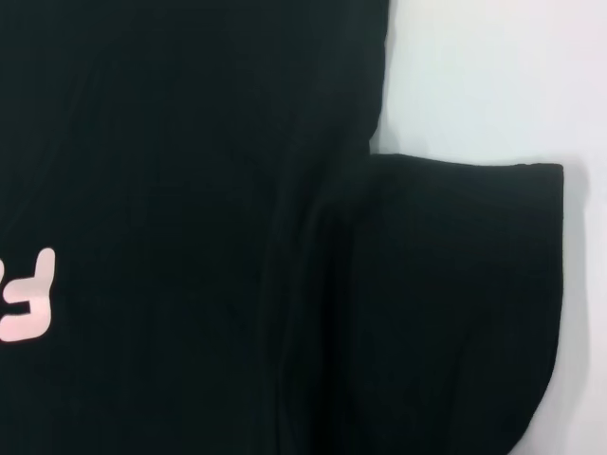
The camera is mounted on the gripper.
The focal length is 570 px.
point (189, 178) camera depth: 28.1 cm
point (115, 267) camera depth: 28.2 cm
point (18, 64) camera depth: 35.9 cm
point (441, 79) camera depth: 24.6 cm
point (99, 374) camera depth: 26.7 cm
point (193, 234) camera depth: 27.0 cm
